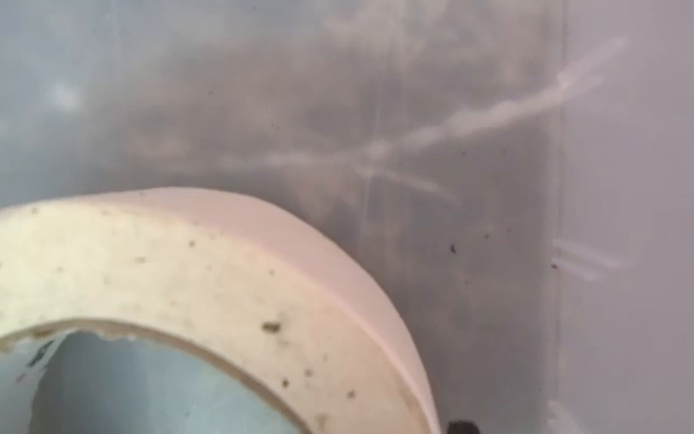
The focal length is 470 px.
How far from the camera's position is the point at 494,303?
114mm

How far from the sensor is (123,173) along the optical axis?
0.398 feet

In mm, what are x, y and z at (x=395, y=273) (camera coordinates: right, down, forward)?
(12, 13, 116)

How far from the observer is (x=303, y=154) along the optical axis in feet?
0.382

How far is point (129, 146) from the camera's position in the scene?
0.396ft

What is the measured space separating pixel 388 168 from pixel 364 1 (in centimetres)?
3.8

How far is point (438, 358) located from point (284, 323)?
0.058m

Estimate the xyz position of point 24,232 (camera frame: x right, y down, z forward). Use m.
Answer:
(-0.048, 0.002, 0.075)

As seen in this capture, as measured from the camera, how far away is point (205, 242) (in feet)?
0.231

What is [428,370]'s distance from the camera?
0.382 ft

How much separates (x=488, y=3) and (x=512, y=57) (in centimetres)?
1.3

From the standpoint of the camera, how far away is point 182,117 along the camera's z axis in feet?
0.390

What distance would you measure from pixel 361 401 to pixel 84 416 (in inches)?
3.56

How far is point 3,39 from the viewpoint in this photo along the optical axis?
0.401 ft

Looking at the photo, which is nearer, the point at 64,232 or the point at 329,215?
the point at 64,232

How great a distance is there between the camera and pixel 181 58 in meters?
0.118

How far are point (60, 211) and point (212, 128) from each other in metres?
0.049

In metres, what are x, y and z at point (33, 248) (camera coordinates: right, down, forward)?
(-0.047, 0.004, 0.075)

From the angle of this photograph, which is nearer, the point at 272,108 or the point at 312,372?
the point at 312,372

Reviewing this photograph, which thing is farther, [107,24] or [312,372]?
[107,24]
